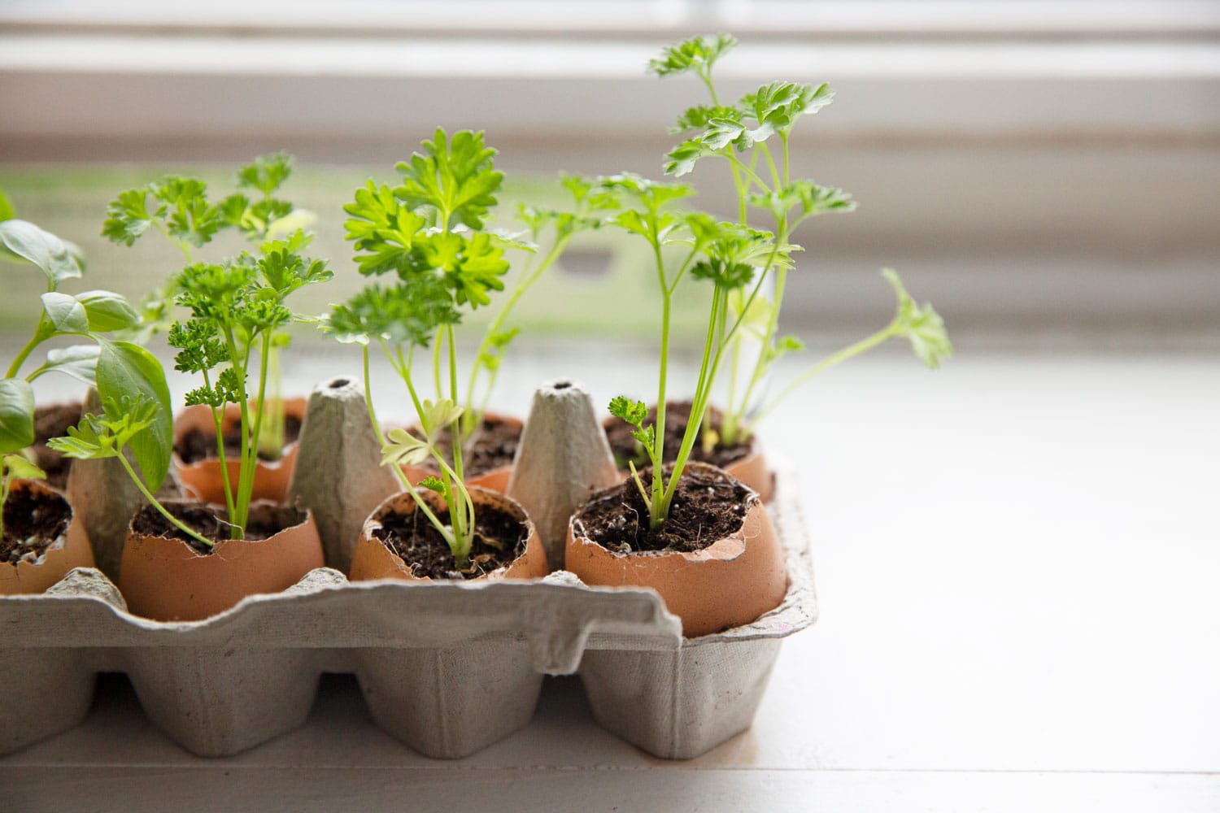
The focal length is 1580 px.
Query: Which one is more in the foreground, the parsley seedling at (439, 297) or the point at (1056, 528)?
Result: The parsley seedling at (439, 297).
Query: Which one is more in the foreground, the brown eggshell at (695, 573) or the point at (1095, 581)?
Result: The brown eggshell at (695, 573).
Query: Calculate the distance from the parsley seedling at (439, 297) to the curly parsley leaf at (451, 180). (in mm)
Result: About 28 mm.
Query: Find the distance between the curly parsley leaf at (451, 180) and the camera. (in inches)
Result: About 12.2 in.
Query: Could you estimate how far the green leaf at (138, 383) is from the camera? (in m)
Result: About 0.317 m.
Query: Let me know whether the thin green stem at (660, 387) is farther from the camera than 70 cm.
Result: No.
